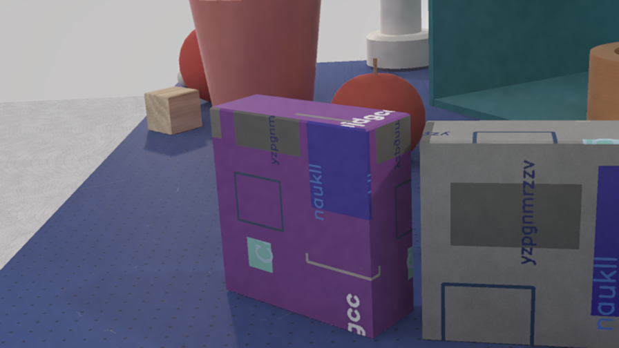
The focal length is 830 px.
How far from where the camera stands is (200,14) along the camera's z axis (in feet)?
1.769

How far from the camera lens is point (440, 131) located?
298 millimetres

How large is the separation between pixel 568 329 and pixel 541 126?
0.073 m

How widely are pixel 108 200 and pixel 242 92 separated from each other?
0.382 ft

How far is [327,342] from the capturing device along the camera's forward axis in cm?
31.3

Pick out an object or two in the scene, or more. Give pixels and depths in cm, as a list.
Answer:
- box [316, 208]: 31.3 cm
- block [173, 110]: 62.6 cm

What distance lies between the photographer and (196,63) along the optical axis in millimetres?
692

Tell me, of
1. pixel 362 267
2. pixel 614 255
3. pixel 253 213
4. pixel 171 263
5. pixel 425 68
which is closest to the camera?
pixel 614 255

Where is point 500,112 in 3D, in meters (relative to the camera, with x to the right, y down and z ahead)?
(0.142, -0.046, 0.620)

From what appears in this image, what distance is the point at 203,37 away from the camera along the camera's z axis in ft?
1.796

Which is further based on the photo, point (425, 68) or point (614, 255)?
point (425, 68)

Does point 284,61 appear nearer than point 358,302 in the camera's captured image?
No

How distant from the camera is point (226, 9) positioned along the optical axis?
0.524 m

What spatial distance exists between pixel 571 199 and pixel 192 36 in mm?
476

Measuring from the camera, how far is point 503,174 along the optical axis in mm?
285

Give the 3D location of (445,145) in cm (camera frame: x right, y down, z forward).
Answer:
(4.7, -1.0, 28.6)

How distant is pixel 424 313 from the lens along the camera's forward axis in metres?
0.306

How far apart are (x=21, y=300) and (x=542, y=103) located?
1.393 ft
